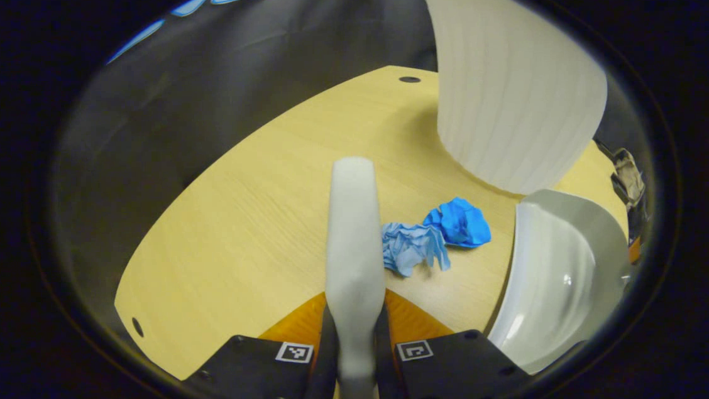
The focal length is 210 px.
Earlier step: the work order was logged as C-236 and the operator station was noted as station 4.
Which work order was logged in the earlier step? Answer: C-236
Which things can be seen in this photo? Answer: A pale wooden table, two crumpled blue items, a white ribbed object, a whitish curved container and a gripper with a long white object.
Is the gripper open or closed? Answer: The gripper looks closed around a long white object.
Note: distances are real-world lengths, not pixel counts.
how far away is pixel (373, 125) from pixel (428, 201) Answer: I'd say 16.8 cm.
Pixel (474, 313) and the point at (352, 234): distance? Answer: Close to 13.1 cm.
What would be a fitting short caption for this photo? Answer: Gripper above crumpled blue items on a table
